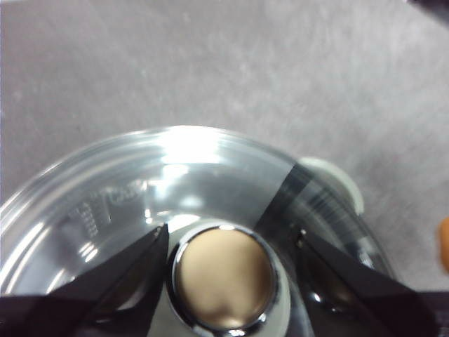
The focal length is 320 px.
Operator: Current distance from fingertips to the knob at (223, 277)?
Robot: about 18 mm
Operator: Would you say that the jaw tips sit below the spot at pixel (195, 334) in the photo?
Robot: no
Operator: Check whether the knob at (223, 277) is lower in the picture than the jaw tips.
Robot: yes
